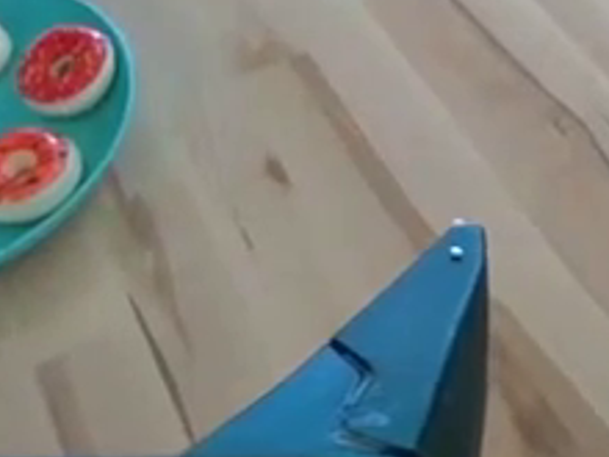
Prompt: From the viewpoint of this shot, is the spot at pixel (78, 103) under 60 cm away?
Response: Yes

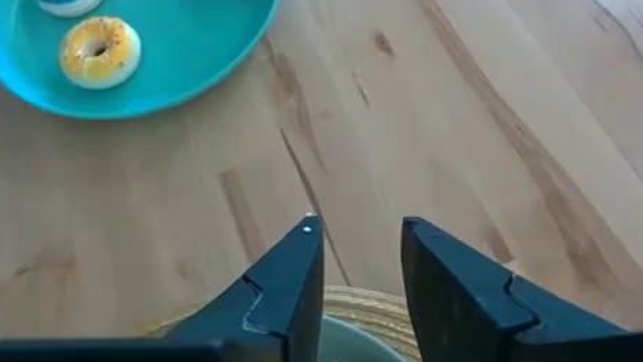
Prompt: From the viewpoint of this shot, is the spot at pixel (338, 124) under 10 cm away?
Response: No

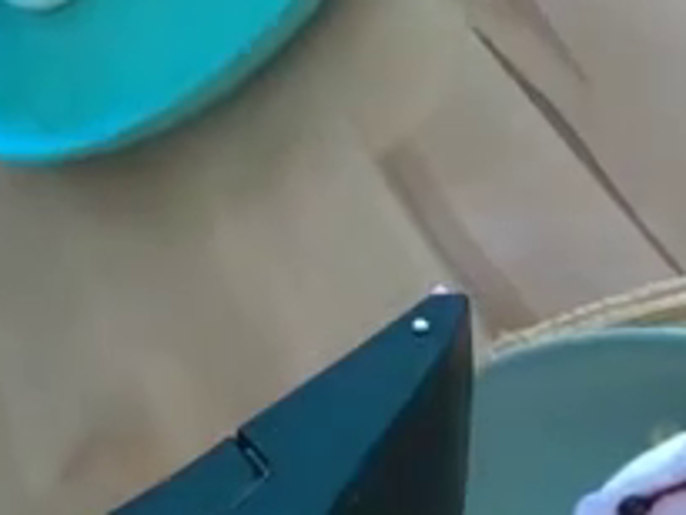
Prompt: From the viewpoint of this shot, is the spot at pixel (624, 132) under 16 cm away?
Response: No

